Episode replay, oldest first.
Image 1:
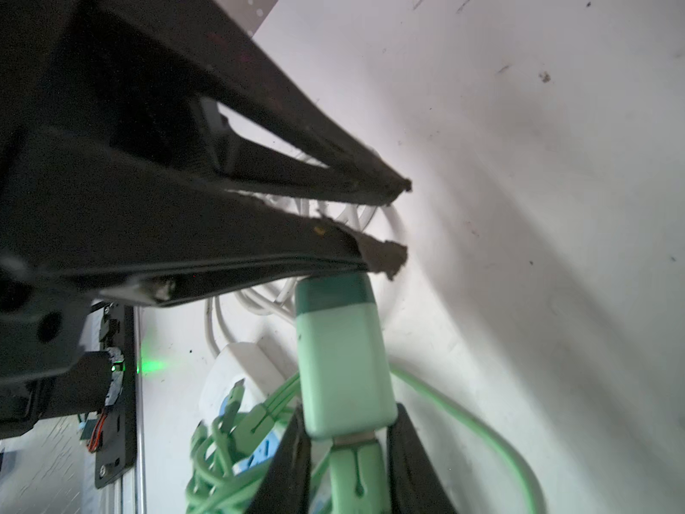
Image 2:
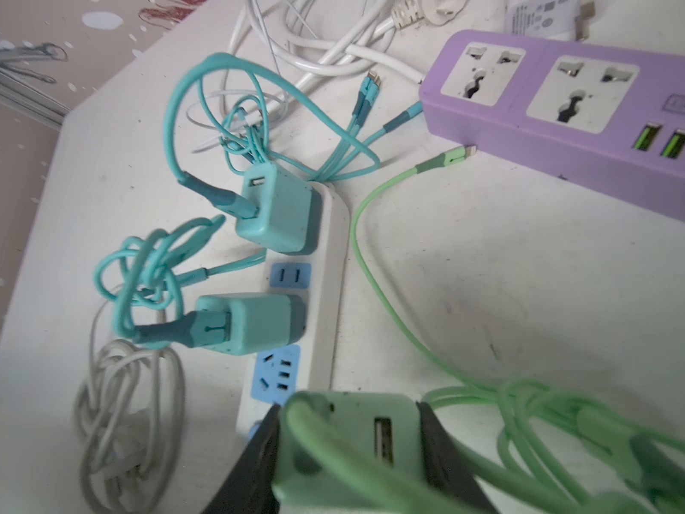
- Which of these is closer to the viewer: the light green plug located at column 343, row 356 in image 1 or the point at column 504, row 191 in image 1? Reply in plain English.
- The light green plug located at column 343, row 356 in image 1 sits closer.
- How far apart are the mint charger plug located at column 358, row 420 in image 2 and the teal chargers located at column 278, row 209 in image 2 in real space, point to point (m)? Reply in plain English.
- Roughly 0.110 m in a straight line.
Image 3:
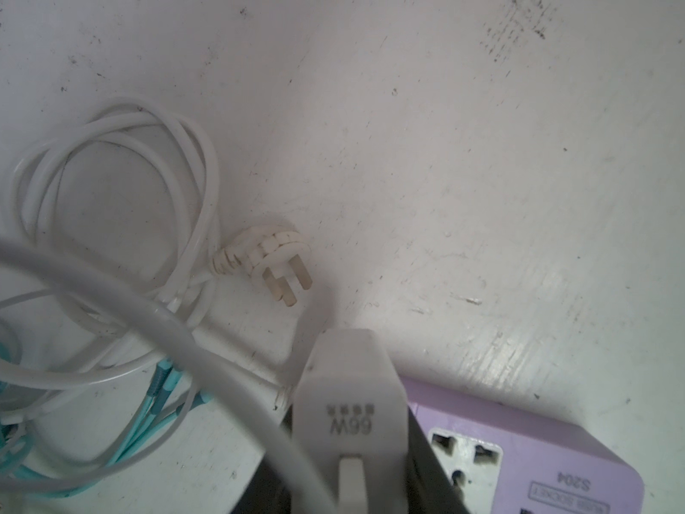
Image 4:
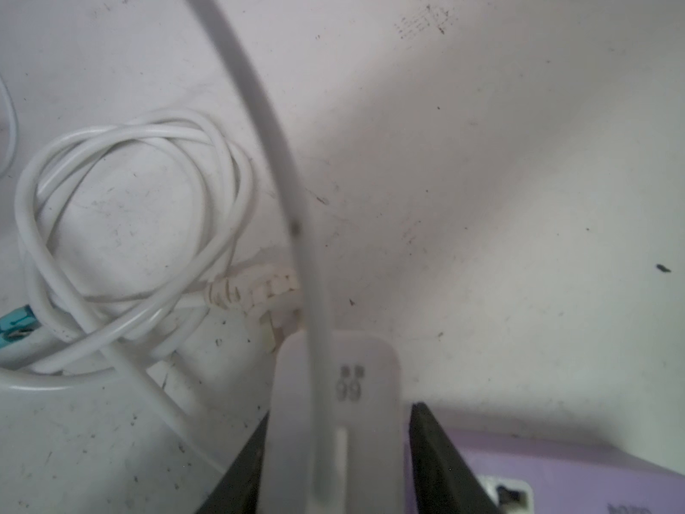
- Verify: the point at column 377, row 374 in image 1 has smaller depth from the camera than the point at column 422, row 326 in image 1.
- Yes.
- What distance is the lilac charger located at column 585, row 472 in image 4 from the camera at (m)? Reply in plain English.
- The camera is 0.100 m from the lilac charger located at column 585, row 472 in image 4.
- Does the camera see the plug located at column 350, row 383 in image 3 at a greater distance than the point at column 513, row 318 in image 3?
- No.
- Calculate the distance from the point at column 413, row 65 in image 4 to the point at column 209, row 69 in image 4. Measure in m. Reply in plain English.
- Roughly 0.142 m.
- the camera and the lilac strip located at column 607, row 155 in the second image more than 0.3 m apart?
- No.
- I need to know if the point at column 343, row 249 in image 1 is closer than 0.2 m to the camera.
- Yes.
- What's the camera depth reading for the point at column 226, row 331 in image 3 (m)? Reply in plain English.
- Around 0.175 m.
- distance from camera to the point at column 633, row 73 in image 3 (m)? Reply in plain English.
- Approximately 0.155 m.
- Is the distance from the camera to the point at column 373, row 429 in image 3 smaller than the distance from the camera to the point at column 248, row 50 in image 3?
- Yes.
